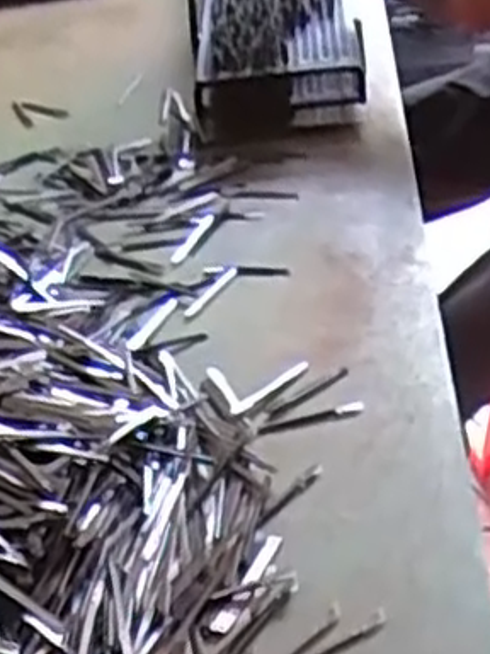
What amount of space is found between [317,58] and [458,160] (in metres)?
0.319

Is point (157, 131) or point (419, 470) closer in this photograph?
point (419, 470)

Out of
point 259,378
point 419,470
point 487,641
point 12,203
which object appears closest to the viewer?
point 487,641

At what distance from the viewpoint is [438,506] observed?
1.960 ft

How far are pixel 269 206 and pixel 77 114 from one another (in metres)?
0.293

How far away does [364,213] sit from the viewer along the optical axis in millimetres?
855

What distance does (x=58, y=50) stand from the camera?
1234mm

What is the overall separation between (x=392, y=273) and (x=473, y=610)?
32.2cm

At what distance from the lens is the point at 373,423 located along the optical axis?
0.661m

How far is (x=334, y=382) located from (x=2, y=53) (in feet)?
2.382

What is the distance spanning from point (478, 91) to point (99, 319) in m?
0.608

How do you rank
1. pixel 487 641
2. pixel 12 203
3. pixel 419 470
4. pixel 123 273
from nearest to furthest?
pixel 487 641 < pixel 419 470 < pixel 123 273 < pixel 12 203

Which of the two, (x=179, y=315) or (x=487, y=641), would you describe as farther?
(x=179, y=315)

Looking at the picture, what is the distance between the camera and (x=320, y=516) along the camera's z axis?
60.4 cm

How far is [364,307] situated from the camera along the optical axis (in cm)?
76.0

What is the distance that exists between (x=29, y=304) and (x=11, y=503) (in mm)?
238

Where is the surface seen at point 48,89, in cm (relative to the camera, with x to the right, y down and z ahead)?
(-20.3, -24.6, 114.4)

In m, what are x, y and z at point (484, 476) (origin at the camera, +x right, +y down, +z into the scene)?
(0.322, 0.201, 1.429)

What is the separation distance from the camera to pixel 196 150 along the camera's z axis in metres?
0.971

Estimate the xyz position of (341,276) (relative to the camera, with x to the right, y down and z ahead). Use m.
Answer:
(0.072, -0.037, 0.798)

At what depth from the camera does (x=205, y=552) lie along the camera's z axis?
0.585 m

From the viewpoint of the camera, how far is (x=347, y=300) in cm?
76.4

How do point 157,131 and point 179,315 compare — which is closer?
point 179,315
